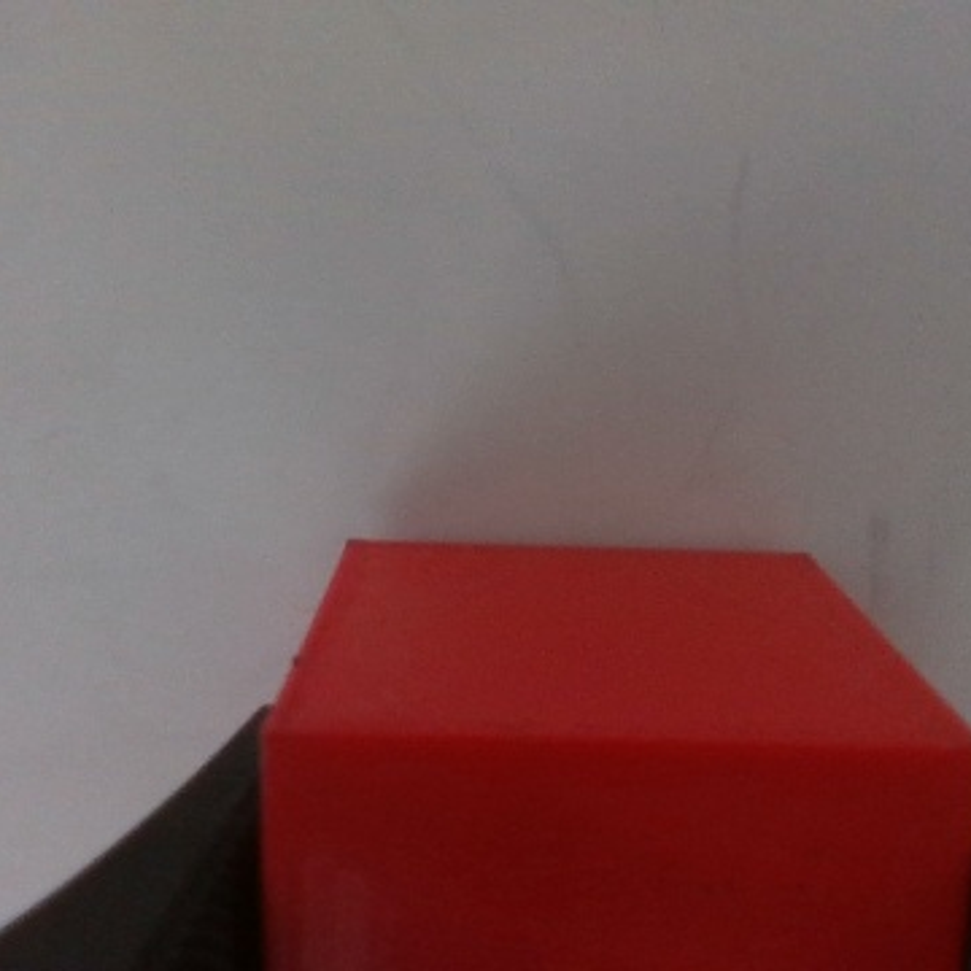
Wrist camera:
If the end effector wanted to touch the red cube seen at (624, 756), how should it shift along each of its own axes?
A: right 2 millimeters, then down 24 millimeters, then back 27 millimeters
B: right 2 millimeters, then up 24 millimeters, then back 27 millimeters
-> B
